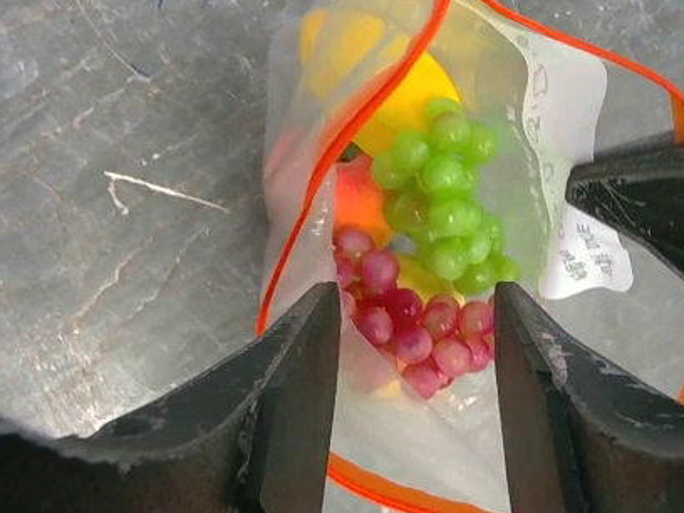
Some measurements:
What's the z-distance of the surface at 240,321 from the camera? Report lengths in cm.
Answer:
The surface at 240,321 sits about 39.3cm away.
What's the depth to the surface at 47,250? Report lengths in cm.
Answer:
37.0cm or so.
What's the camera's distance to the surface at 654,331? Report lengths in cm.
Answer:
It's about 46.2cm away.
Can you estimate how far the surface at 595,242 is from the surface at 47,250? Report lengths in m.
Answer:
They're about 0.289m apart.
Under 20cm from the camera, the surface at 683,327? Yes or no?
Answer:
no
